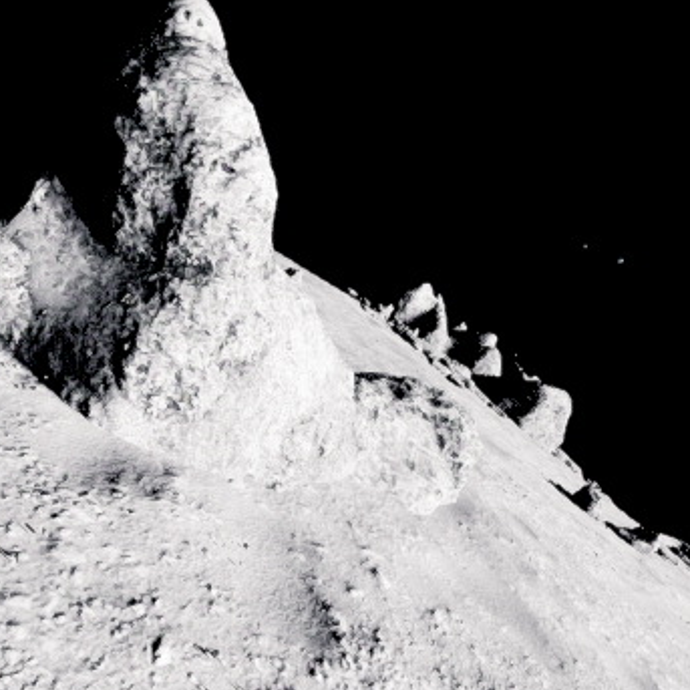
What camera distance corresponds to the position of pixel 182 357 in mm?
3258

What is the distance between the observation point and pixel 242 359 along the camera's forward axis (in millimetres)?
3537

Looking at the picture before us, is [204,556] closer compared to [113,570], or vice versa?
[113,570]

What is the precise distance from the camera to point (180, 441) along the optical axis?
11.0 feet

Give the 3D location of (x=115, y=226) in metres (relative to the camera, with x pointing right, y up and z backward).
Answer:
(-1.21, 0.62, -3.32)

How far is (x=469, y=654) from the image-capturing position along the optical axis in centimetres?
337

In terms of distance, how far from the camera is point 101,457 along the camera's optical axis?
2912mm

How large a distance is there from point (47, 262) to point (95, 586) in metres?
1.89

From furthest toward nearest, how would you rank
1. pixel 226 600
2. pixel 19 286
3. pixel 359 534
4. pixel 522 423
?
pixel 522 423, pixel 359 534, pixel 19 286, pixel 226 600

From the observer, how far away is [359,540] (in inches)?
154

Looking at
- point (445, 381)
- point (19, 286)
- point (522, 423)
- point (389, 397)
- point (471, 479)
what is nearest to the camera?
point (19, 286)

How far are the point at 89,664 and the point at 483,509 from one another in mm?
5322

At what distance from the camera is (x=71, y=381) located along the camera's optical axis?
3.21 metres

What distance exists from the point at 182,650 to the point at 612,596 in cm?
589

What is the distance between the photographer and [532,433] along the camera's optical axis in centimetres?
2738

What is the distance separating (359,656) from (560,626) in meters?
2.69

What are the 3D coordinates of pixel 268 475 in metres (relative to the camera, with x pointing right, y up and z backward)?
(-0.47, -0.79, -3.82)

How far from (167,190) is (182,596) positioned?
1989mm

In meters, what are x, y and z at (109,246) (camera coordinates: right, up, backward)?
(-1.26, 0.52, -3.36)

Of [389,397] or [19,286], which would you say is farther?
[389,397]

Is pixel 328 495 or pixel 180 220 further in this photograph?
pixel 328 495

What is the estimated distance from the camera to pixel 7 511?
2172 mm

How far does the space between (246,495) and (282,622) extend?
3.24 ft
